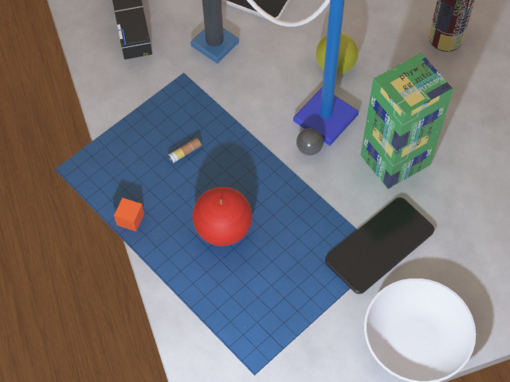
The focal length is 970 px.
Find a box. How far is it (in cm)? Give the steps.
Position in the image: (405, 119)
Edge pixels: (368, 110), (440, 131)
Span in pixels = √((440 - 368)² + (131 - 110)²) = 75 px
Real span ≈ 10.5 cm
Depth = focal length × real span / span in pixels = 970 × 10.5 / 75 = 135.8 cm
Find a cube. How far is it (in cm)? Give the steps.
Position in the image: (129, 214)
Edge pixels: (116, 210), (141, 218)
Span in pixels = √((141 - 116)² + (218 - 210)²) = 26 px
Real span ≈ 3.7 cm
Depth = focal length × real span / span in pixels = 970 × 3.7 / 26 = 138.0 cm
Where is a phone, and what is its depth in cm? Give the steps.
Position in the image: (379, 245)
Edge pixels: (363, 225), (396, 264)
Span in pixels = √((396 - 363)² + (264 - 225)²) = 51 px
Real span ≈ 7.3 cm
Depth = focal length × real span / span in pixels = 970 × 7.3 / 51 = 138.8 cm
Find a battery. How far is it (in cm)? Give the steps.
Position in the image: (184, 150)
Edge pixels: (170, 159), (199, 141)
Span in pixels = √((199 - 170)² + (159 - 141)²) = 34 px
Real span ≈ 5.1 cm
Depth = focal length × real span / span in pixels = 970 × 5.1 / 34 = 145.5 cm
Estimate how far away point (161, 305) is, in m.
1.321
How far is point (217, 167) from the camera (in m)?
1.422
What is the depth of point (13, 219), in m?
2.424
